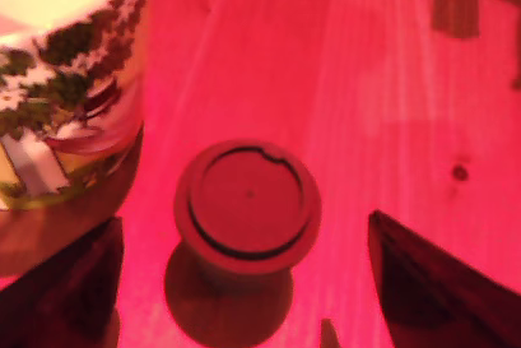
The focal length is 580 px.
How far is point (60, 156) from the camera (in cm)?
15.1
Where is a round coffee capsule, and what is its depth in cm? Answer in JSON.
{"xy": [249, 202], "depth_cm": 13.9}
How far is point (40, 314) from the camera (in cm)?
9.1
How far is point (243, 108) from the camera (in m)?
0.204
